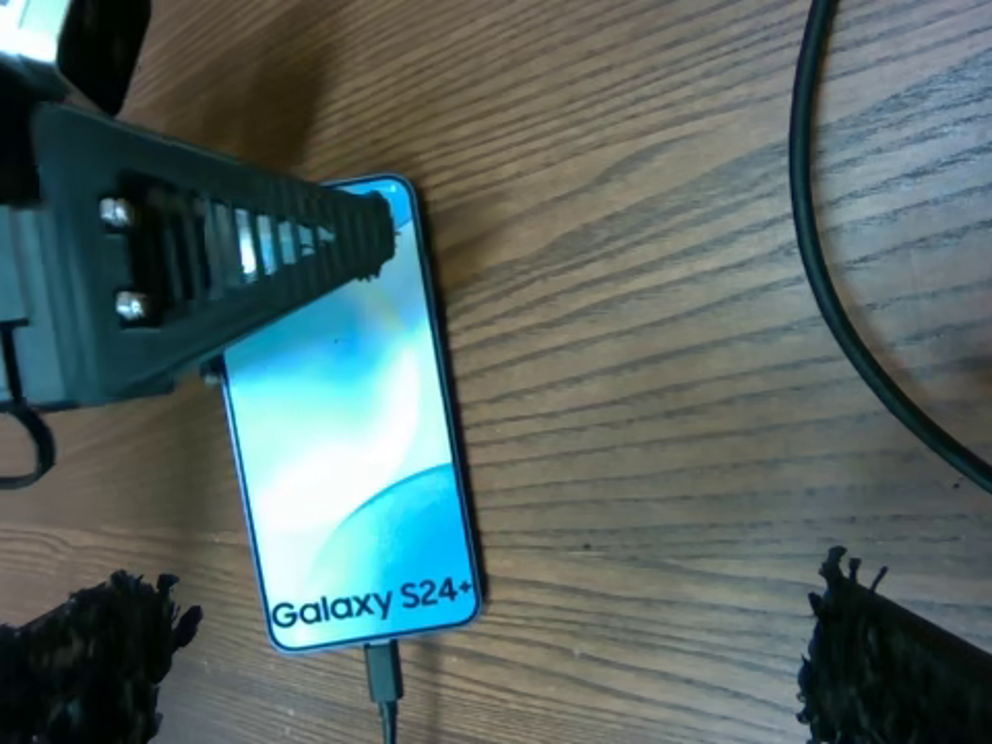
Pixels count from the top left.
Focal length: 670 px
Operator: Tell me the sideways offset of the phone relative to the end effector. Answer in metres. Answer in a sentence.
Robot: It comes to 0.053m to the left.
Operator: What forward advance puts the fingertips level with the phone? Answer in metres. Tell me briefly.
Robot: Still 0.128m.
